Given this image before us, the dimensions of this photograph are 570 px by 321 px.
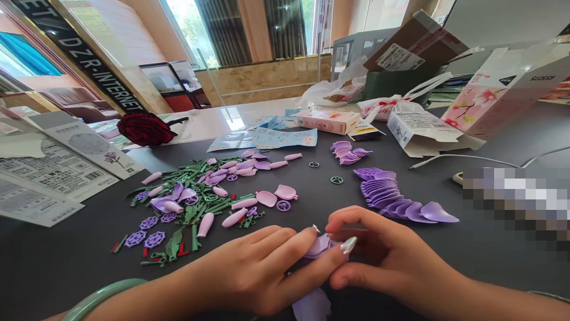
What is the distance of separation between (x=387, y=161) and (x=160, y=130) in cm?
70.7

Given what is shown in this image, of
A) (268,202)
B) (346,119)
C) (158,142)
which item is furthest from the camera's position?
(158,142)

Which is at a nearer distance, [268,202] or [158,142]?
[268,202]

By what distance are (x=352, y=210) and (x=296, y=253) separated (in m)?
0.07

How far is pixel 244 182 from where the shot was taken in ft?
1.08

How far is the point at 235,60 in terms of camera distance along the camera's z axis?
211.9 cm

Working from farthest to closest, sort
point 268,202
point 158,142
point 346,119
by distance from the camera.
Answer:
point 158,142 > point 346,119 > point 268,202

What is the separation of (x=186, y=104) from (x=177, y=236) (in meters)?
3.83

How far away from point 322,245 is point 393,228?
6.4 cm

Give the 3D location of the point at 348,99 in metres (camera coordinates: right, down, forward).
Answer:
(0.325, -0.417, 0.767)

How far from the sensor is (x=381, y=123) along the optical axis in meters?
0.50

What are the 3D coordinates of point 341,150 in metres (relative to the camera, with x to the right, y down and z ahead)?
(0.137, -0.031, 0.364)

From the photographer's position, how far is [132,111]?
2.52m

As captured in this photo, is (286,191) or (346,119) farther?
(346,119)

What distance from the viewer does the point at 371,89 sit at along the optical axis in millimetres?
626

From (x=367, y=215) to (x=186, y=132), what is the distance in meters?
0.91

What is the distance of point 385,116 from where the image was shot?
498mm

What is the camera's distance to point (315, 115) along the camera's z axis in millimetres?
494

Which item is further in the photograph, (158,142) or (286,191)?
(158,142)

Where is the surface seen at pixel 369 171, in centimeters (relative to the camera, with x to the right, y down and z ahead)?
(15.7, 2.8, 28.1)

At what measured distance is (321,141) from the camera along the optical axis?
0.44 meters

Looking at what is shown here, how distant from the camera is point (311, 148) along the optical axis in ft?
1.36

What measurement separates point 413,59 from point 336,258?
2.494 ft
